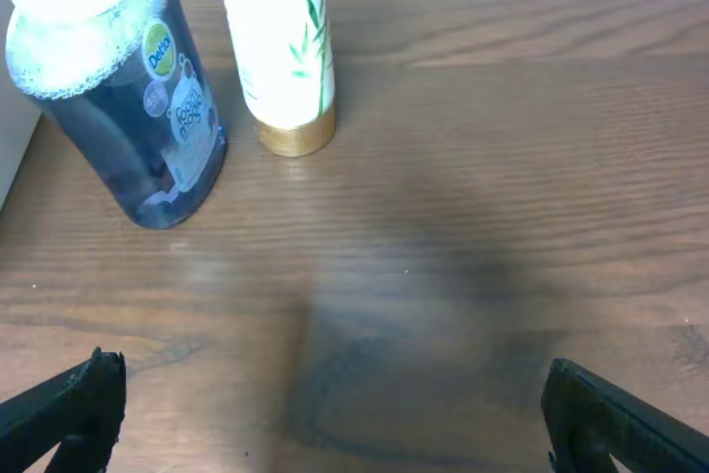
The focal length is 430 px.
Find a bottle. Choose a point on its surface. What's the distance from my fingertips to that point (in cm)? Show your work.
Where the fingertips would meet: pixel (331, 391), depth ≈ 9.5 cm
Bottle: pixel (104, 66), depth ≈ 15.1 cm
Ahead = object depth - fingertip depth = 15.1 - 9.5 = 5.6 cm
Right of the fingertips ≈ -8.1 cm
Down from the fingertips ≈ -9.5 cm
Straight-line distance = √(ahead² + right² + down²) = √(5.6² + (-8.1)² + (-9.5)²) = 13.7 cm
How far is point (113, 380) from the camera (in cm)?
9.2
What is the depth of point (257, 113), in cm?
22.1
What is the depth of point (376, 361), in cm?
18.3
